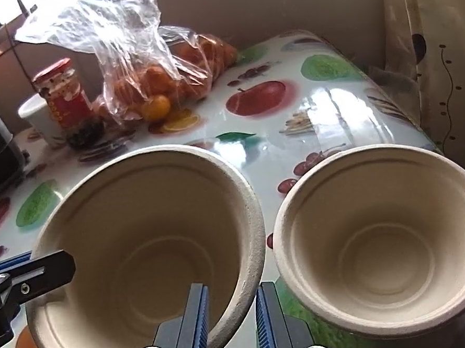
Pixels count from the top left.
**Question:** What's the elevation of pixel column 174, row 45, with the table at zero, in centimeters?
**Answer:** 8.3

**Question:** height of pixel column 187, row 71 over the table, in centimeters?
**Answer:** 4.8

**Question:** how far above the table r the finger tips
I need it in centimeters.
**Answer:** 7.8

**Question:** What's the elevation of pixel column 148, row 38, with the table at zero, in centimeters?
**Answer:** 10.7

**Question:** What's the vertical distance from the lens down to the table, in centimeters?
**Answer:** 19.0

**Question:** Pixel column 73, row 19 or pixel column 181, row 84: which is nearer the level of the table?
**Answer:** pixel column 181, row 84

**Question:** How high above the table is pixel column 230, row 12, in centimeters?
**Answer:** 6.7

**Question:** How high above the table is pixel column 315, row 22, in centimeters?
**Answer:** 0.0

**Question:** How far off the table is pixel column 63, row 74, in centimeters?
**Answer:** 13.0

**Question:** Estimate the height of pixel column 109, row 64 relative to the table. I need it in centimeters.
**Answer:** 10.2

